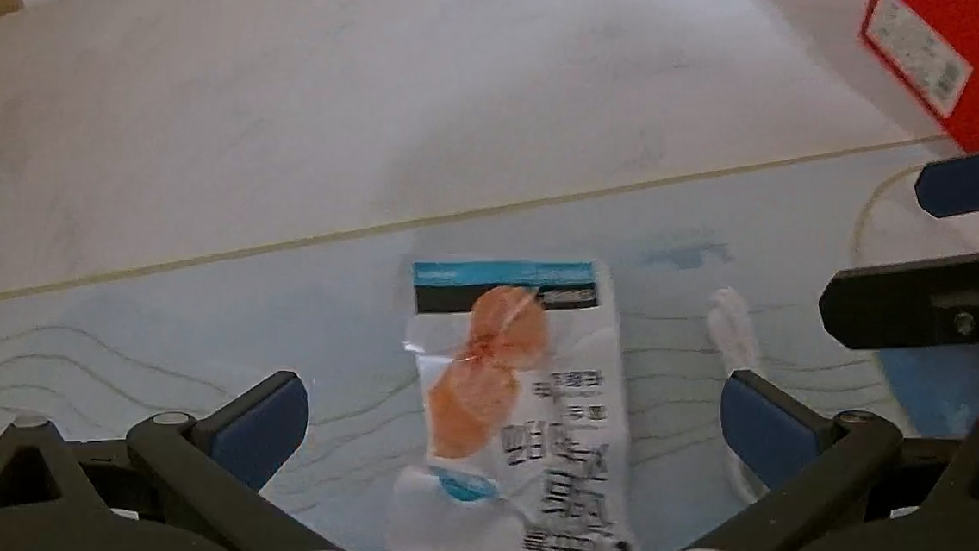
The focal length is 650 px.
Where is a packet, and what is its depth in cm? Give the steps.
Location: (514, 342)
Edges: (425, 408), (625, 408)
Span in the image = 625 - 425 = 200 px
Real span ~ 6.2 cm
Depth = focal length * real span / span in the image = 650 * 6.2 / 200 = 20.1 cm
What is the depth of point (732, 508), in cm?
17.7
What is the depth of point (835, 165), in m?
0.304
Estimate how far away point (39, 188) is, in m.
0.255
